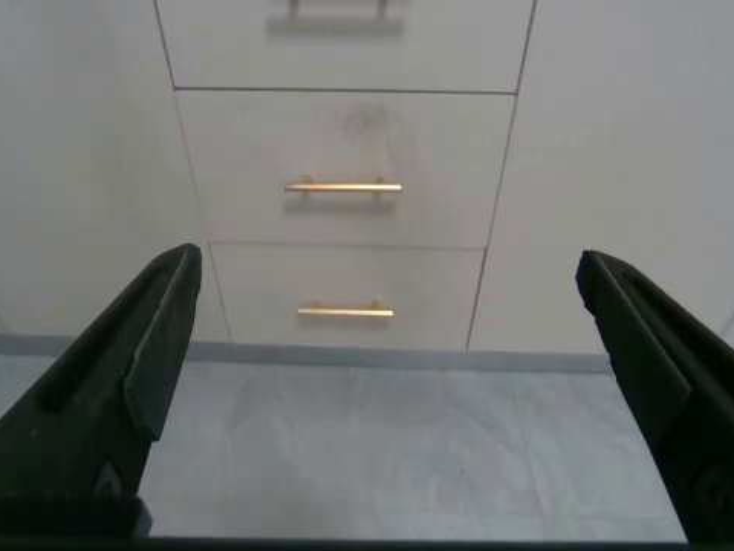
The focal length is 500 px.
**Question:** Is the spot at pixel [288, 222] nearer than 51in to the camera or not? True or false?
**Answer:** True

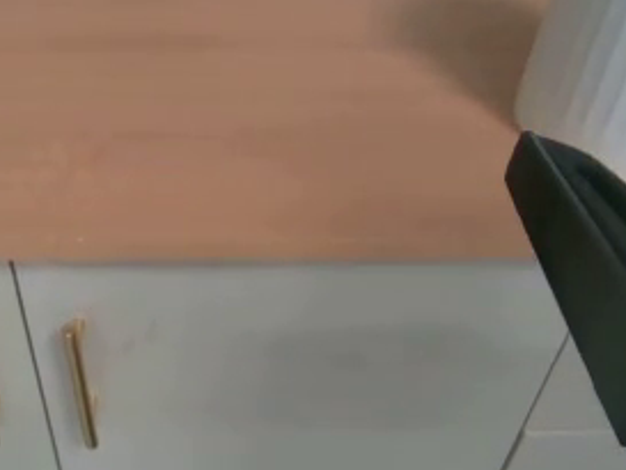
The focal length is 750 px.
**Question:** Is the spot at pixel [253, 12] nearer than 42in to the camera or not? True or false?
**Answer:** True

